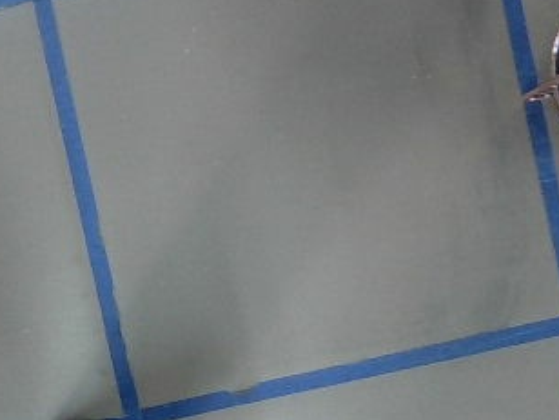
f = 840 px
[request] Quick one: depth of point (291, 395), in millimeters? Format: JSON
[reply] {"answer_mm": 447}
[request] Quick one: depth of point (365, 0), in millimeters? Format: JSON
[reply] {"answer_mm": 453}
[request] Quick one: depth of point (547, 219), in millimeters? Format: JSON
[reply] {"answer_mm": 445}
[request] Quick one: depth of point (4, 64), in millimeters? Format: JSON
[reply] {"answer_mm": 459}
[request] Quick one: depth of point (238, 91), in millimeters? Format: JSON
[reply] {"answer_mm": 454}
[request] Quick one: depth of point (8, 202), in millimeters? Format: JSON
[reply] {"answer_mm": 457}
